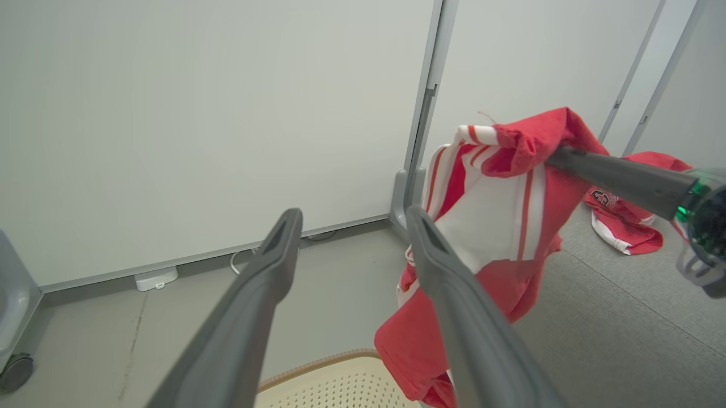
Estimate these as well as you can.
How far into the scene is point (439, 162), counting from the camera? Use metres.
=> 0.187 metres
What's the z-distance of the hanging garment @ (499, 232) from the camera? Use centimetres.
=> 19.8 centimetres
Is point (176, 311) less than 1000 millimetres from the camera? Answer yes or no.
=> Yes
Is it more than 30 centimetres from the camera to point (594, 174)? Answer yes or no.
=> No
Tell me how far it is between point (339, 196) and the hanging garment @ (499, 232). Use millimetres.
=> 655 millimetres
